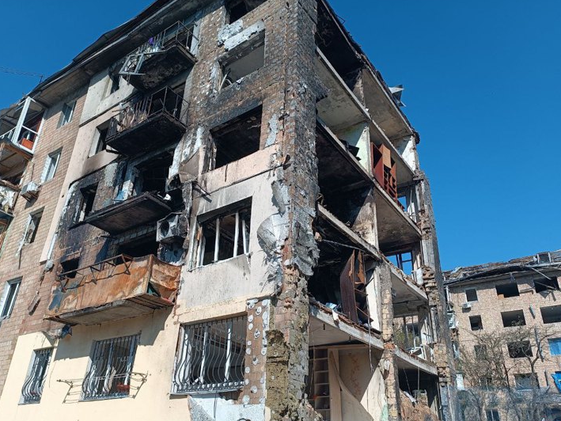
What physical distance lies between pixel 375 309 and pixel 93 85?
52.3 feet

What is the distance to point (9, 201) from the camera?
19.8 meters

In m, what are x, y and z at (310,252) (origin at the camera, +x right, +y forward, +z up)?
(0.72, 10.75, -1.00)

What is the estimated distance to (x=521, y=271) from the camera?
36.2 meters

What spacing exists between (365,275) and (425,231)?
6525mm

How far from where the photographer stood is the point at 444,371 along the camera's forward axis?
678 inches

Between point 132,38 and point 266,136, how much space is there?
10470 millimetres

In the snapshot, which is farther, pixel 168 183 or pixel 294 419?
pixel 168 183

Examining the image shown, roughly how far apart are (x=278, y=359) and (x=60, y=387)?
23.8 ft

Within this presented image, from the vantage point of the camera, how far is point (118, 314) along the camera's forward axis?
11.9 metres

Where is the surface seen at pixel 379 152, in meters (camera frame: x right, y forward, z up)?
(4.07, 18.62, 2.39)

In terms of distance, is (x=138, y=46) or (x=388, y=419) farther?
(x=138, y=46)

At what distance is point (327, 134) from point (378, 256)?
172 inches

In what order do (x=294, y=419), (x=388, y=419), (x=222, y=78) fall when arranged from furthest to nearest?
(x=222, y=78), (x=388, y=419), (x=294, y=419)

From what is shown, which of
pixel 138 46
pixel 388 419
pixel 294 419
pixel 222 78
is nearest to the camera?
pixel 294 419

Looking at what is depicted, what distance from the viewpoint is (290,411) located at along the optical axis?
860cm

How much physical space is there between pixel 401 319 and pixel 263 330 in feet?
75.0

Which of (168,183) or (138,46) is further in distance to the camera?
(138,46)

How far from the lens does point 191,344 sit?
10648 mm

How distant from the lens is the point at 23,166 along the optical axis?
22.1m

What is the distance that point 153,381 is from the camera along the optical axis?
10.5 m

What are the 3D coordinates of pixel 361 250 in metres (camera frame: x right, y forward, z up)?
(2.64, 14.57, -1.30)

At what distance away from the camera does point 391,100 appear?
20.5 m
